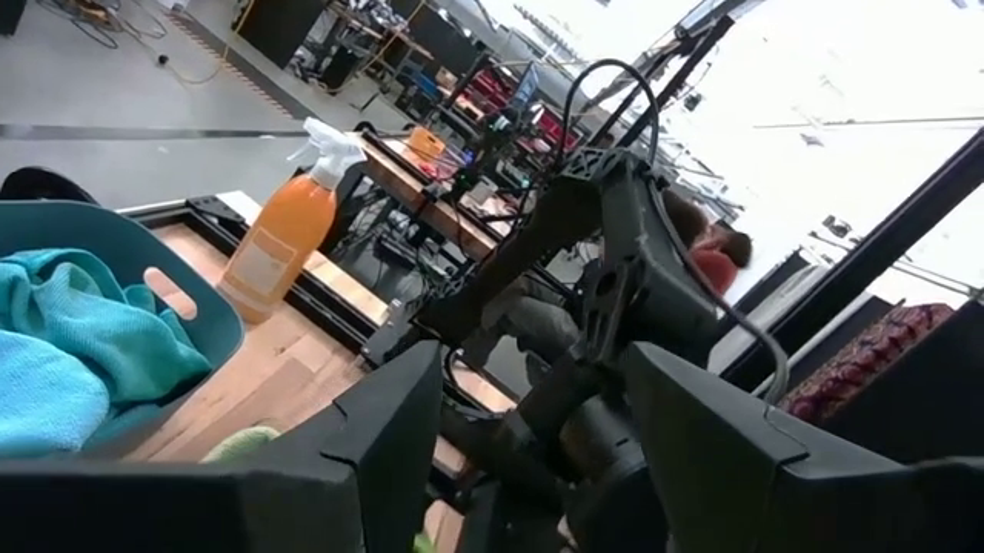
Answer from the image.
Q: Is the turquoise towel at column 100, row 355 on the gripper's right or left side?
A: left
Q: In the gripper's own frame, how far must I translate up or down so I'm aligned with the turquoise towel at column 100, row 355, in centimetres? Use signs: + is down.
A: 10.3
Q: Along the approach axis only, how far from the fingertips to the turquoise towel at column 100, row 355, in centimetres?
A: 19.3
